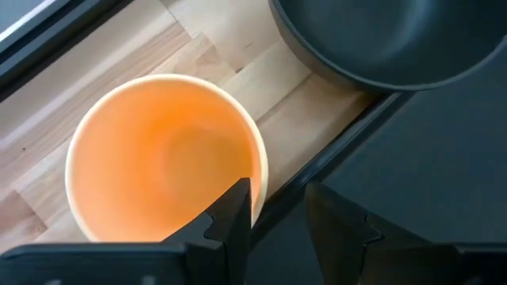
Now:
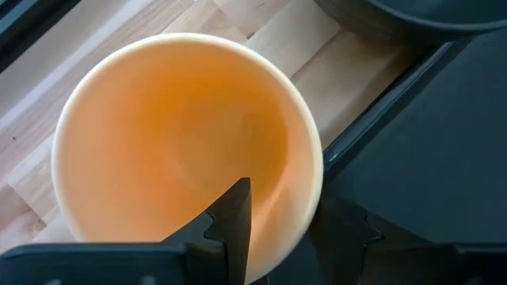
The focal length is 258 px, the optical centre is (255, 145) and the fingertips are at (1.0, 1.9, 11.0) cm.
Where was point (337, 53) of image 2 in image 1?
[312, 89]
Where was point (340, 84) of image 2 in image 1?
[314, 115]
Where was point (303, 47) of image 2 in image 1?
[283, 83]
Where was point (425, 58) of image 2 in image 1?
[382, 101]
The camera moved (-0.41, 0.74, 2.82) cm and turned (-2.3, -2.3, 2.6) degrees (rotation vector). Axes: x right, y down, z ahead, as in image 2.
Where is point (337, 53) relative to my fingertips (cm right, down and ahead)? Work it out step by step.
Match in image 1: (312, 89)
Lens distortion: small
Corrected for the turn = (312, 89) rotated by (2.3, 2.3, -2.6) degrees = (321, 75)
Disparity in y = 75 - 53 = 22 px
Pixels from centre = 75 - 145 = -70 px
Depth = (focal length * move down - pixels from centre * move ahead) / disparity = (258 * 0.74 - (-70) * 2.82) / 22 = (190.92 - (-197.4)) / 22 = 388.32 / 22 = 17.7 cm
Right of the camera = (x - centre x) * depth / focal length = (337 - 255) * 17.7 / 258 = 5.6 cm
Down from the camera = (y - centre y) * depth / focal length = (53 - 145) * 17.7 / 258 = -6.3 cm
Offset = (right, down, depth) - fingertips = (5.6, -6.3, 17.7) - (1.0, 1.9, 11.0) = (4.6, -8.2, 6.7) cm
If I closed now, would that point be between the fingertips? no
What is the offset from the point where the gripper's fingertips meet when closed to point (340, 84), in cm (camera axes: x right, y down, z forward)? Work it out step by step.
Match in image 1: (314, 115)
Lens distortion: small
Corrected for the turn = (314, 115) rotated by (2.3, 2.3, -2.6) degrees = (324, 101)
Disparity in y = 101 - 84 = 17 px
Pixels from centre = 101 - 145 = -44 px
Depth = (focal length * move down - pixels from centre * move ahead) / disparity = (258 * 0.74 - (-44) * 2.82) / 17 = (190.92 - (-124.08)) / 17 = 315 / 17 = 18.5 cm
Right of the camera = (x - centre x) * depth / focal length = (340 - 255) * 18.5 / 258 = 6.1 cm
Down from the camera = (y - centre y) * depth / focal length = (84 - 145) * 18.5 / 258 = -4.4 cm
Offset = (right, down, depth) - fingertips = (6.1, -4.4, 18.5) - (1.0, 1.9, 11.0) = (5.1, -6.3, 7.5) cm
If I closed now, would that point be between the fingertips? no
